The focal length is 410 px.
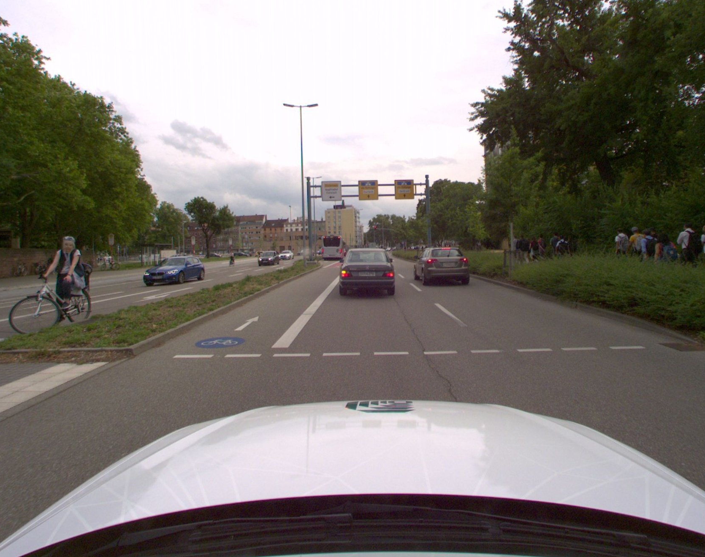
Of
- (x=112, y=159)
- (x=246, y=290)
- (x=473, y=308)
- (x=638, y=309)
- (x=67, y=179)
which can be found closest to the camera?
(x=638, y=309)

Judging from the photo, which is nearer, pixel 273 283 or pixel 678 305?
pixel 678 305

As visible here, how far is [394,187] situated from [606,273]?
2855 cm

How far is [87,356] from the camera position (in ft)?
19.1

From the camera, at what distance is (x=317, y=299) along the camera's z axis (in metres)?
11.7

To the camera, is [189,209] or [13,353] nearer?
[13,353]

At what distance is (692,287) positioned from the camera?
611 cm

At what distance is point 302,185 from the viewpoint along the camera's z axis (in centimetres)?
3080

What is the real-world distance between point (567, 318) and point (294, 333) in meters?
5.33

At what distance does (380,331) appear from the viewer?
724cm

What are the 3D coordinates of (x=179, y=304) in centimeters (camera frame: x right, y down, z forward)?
(-432, 60, 1062)

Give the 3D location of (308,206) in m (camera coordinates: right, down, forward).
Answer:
(-3.82, -6.37, 36.08)

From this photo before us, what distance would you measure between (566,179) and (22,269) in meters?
41.6

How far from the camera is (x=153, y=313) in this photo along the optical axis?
9.17 meters

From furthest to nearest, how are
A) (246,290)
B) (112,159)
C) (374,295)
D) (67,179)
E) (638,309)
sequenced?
(112,159) → (67,179) → (246,290) → (374,295) → (638,309)

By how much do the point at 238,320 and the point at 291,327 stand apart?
1.43 metres

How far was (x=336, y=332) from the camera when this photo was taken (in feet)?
23.9

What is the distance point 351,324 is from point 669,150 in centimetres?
2414

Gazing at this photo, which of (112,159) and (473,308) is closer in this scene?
(473,308)

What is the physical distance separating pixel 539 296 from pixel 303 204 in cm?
2245

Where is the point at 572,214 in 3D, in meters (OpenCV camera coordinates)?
(13.45, -3.85, 24.01)

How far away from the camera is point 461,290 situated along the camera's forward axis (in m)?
13.1

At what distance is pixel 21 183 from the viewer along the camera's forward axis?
31.6 meters
